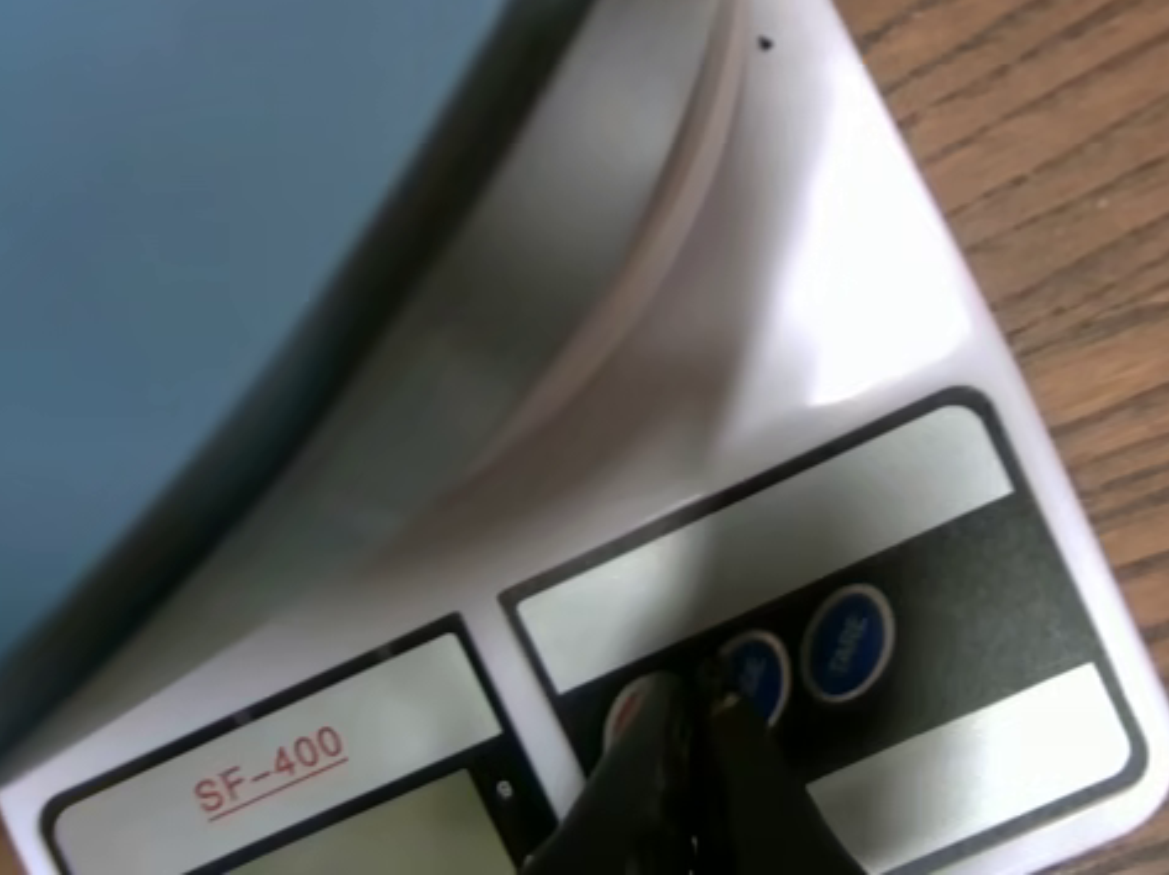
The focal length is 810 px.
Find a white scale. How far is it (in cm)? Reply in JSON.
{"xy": [779, 456], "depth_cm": 10.2}
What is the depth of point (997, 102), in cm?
12.4
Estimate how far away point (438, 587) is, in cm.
10.6
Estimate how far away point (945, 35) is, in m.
0.126
